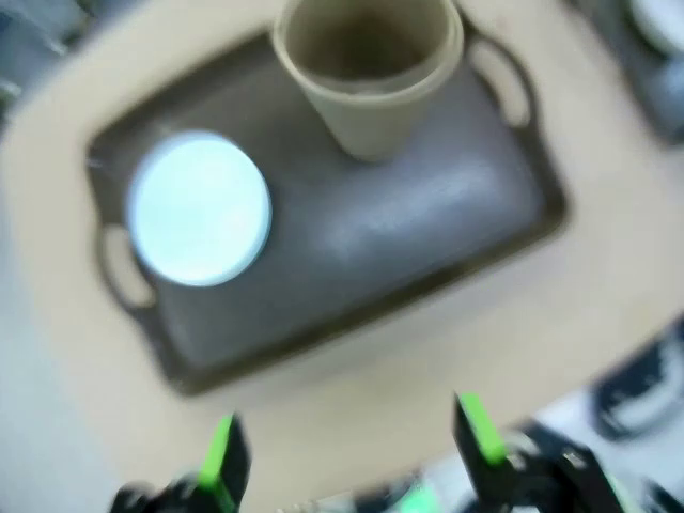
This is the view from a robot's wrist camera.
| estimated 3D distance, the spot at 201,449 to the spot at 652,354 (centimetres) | 66.2 |
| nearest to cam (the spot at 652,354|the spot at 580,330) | spot at 580,330 |
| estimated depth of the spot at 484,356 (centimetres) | 33.3 |
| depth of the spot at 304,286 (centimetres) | 33.0 |
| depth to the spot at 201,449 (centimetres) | 35.0 |
